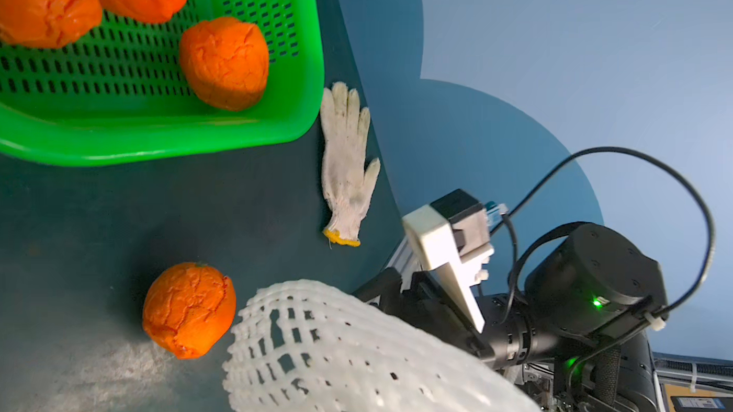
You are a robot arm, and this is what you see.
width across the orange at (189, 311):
6.4 centimeters.
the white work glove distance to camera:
49.9 centimeters.
